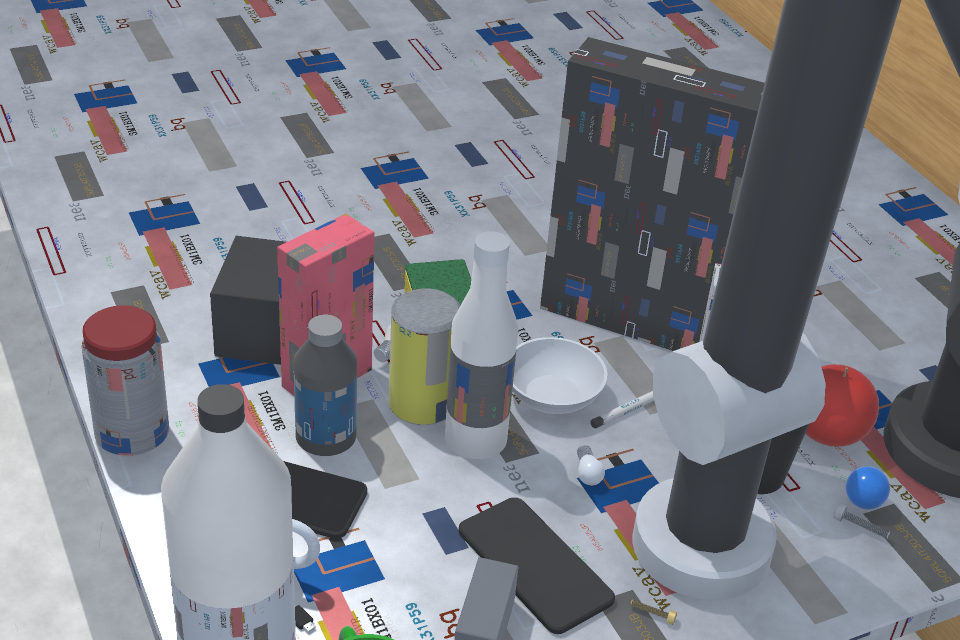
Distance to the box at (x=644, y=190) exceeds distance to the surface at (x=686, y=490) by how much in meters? About 0.19 metres.
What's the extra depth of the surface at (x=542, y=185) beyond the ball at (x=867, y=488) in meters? That's about 0.42 metres.
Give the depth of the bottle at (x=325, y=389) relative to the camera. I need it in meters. 1.29 metres from the camera.
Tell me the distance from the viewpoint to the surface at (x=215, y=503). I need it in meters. Somewhere near 0.94 metres.
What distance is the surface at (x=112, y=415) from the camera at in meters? The depth is 1.28 metres.
